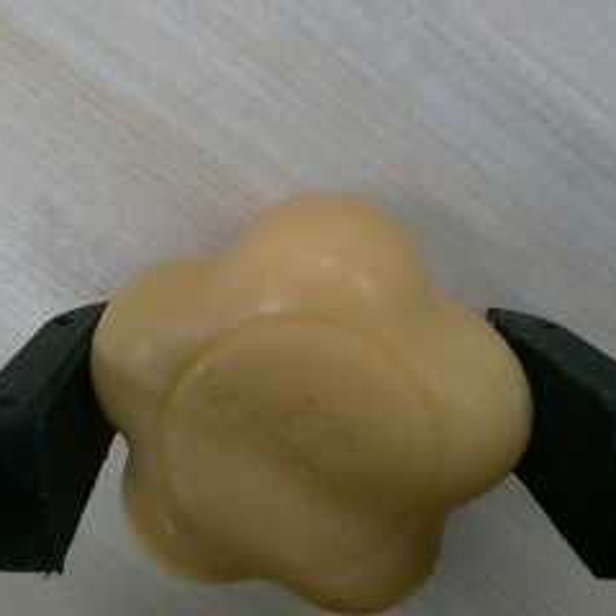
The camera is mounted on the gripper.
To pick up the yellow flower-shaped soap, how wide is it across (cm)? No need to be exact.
The span of the yellow flower-shaped soap from edge to edge is 5 cm.
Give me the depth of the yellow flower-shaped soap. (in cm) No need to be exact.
The camera sees the yellow flower-shaped soap at a depth of 7 cm.
